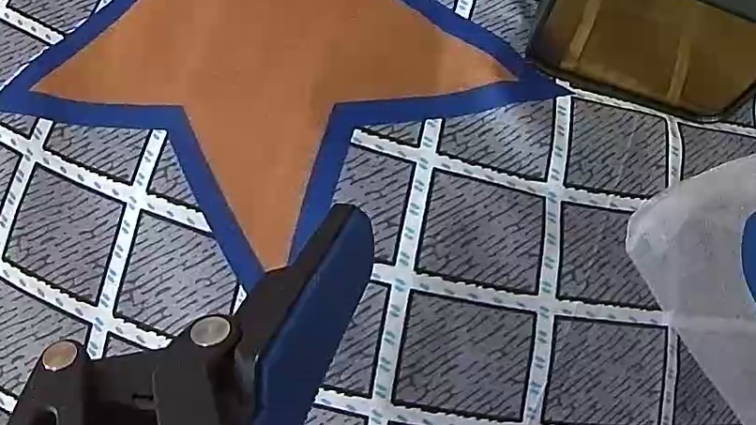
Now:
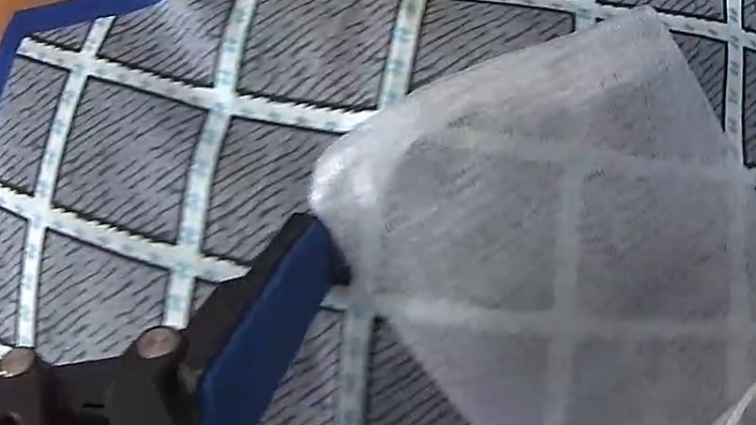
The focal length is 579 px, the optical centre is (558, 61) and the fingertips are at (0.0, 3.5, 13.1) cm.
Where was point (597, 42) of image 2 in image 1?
out of view
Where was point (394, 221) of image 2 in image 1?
[681, 270]
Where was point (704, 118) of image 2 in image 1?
out of view
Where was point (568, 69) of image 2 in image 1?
out of view
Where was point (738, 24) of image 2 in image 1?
out of view
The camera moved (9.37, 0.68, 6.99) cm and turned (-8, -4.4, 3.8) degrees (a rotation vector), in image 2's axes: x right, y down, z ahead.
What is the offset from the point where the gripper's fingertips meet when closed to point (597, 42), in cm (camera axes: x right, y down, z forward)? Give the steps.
Match in image 1: out of view, so can't triangulate
Depth by eye: about 14.4 cm
Right of the camera = (x - centre x) * depth / focal length = (597 - 558) * 14.4 / 579 = 1.0 cm
Down from the camera = (y - centre y) * depth / focal length = (42 - 61) * 14.4 / 579 = -0.5 cm
Offset = (right, down, depth) - fingertips = (1.0, -0.5, 14.4) - (0.0, 3.5, 13.1) = (1.0, -4.0, 1.3) cm
Between the fingers? no
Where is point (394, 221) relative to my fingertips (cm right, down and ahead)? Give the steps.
Match in image 1: (681, 270)
Lens distortion: large, but it mostly cancels out here
Corrected for the turn = (681, 270) rotated by (8, 4.4, -3.8) degrees = (733, 176)
Shift in x = 733 - 394 = 339 px
Pixels from centre = 733 - 558 = 175 px
Depth = (focal length * move right - pixels from centre * move ahead) / shift = (579 * 9.37 - 175 * 6.99) / 339 = (5425.23 - 1223.25) / 339 = 4201.98 / 339 = 12.4 cm
Right of the camera: about -3.7 cm
Down from the camera: about 3.6 cm
Offset = (right, down, depth) - fingertips = (-3.7, 3.6, 12.4) - (0.0, 3.5, 13.1) = (-3.7, 0.1, -0.7) cm
Between the fingers? maybe
